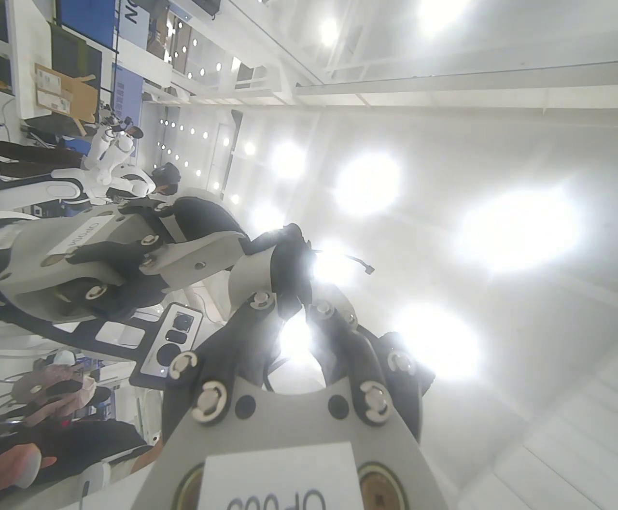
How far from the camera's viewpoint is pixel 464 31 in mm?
3172

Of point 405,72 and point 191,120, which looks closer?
point 405,72

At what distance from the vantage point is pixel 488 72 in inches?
120.81

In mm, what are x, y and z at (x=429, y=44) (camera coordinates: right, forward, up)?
(2155, 3493, 3383)

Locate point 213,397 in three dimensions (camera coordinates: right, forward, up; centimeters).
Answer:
(-2.4, 6.1, -4.1)

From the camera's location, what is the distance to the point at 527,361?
3218mm

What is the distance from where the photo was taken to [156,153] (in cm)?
631.8

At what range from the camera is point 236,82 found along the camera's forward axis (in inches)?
222.32

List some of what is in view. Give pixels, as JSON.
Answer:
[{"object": "zip tie", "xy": [368, 268]}]

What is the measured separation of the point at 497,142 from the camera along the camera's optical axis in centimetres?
322.2

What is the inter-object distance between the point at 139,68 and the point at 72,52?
403.5cm

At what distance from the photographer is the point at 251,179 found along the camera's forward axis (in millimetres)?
5872

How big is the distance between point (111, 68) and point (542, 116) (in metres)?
7.20

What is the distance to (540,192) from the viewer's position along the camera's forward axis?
9.696 ft

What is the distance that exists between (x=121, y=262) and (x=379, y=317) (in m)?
4.65

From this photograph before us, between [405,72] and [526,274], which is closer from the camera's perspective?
[526,274]

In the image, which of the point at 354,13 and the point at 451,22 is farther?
the point at 354,13

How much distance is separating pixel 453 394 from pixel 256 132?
279.90 inches
